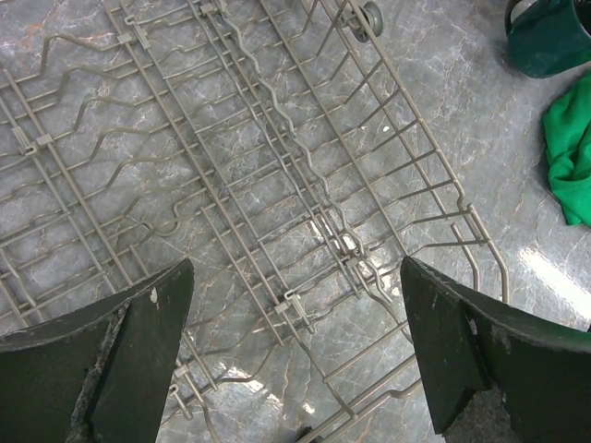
### Distance, please: fingertips to the dark green mug. (in mm) Reply in plain English.
My estimate: 412 mm.

